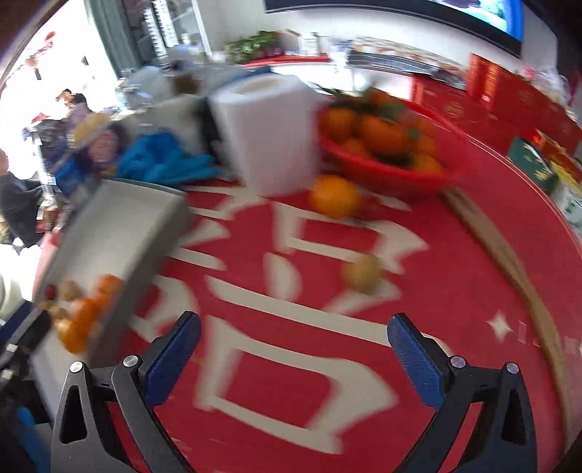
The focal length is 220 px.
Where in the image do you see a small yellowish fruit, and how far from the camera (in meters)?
[361, 273], 0.135 meters

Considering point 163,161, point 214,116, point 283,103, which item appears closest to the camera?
point 283,103

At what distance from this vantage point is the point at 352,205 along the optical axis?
0.548 feet

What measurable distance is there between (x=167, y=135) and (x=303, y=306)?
246 mm

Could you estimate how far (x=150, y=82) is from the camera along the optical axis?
0.169m

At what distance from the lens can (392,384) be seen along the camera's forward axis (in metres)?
0.113

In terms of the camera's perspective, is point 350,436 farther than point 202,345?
No

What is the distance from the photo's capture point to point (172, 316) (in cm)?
15.6

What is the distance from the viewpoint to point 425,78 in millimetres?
838

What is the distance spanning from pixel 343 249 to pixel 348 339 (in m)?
0.068

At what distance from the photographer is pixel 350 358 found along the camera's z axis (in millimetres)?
127

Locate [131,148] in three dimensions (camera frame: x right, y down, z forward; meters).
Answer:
(-0.219, -0.137, 0.223)

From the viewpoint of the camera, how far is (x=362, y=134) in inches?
6.52

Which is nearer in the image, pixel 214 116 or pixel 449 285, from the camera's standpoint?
pixel 449 285

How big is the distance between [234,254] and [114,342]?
13.5cm

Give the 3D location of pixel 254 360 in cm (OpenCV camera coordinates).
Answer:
(-2.6, 7.4, 13.3)

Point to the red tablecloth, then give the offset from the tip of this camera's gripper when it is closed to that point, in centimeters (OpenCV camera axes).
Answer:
[454,291], offset (12.2, -0.4, 0.8)

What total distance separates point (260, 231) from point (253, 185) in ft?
0.160

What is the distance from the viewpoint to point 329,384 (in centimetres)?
12.0
